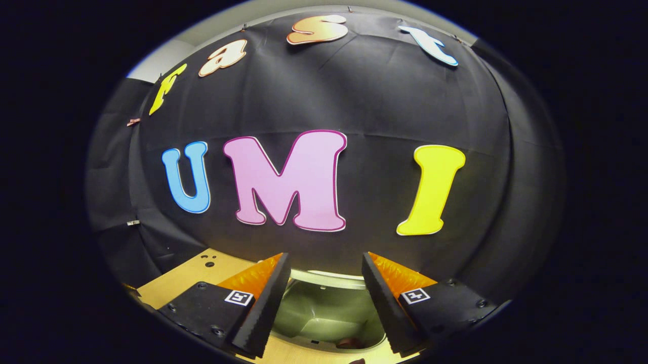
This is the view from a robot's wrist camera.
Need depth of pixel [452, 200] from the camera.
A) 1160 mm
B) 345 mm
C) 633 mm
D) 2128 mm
B
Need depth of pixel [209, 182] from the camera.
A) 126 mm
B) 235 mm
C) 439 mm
C
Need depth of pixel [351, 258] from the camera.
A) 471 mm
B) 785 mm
A
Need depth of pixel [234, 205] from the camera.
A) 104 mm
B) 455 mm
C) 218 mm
B
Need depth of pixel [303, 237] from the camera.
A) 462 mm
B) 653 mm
A
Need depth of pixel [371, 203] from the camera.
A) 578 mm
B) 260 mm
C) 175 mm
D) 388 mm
D
